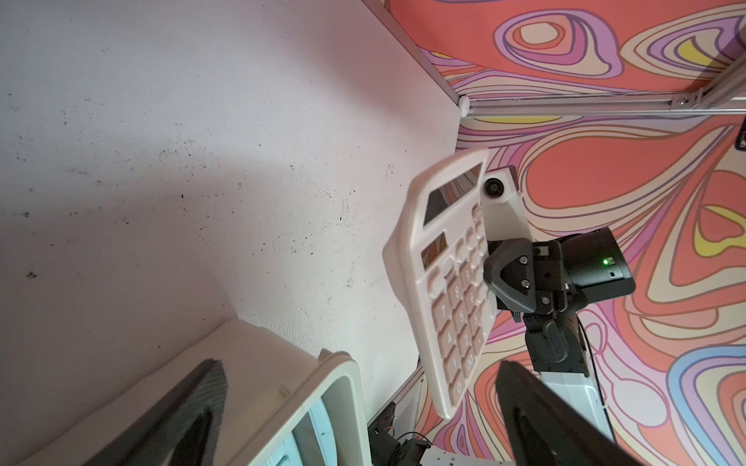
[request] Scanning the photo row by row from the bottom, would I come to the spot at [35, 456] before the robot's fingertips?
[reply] Yes.
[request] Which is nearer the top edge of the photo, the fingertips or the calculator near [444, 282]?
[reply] The calculator near [444, 282].
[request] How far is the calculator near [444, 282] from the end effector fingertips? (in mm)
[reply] 84 mm.
